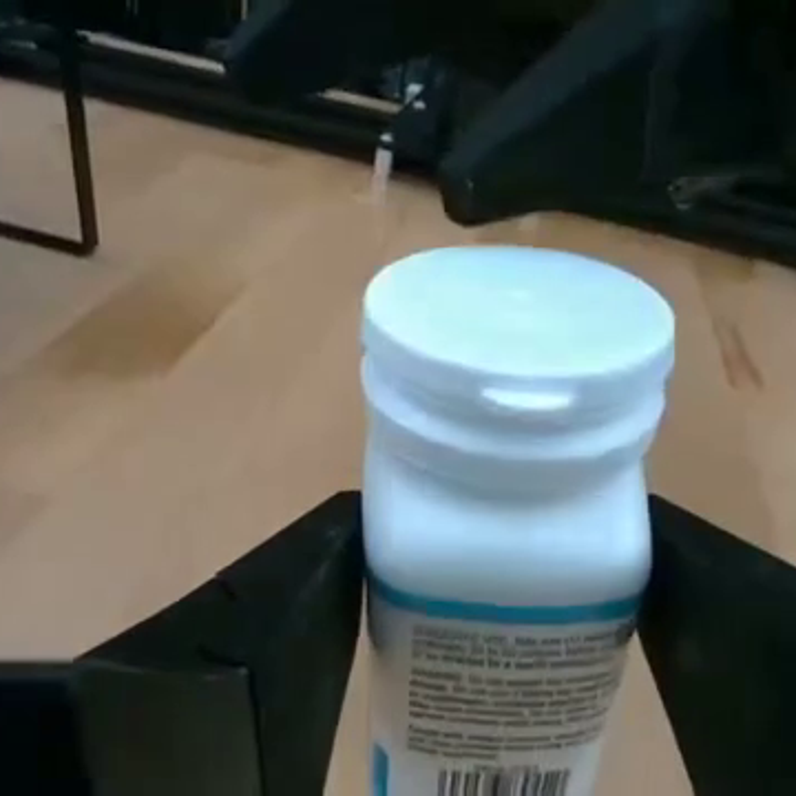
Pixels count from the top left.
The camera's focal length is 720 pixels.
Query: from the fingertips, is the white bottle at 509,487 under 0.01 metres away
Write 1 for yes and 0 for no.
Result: 0
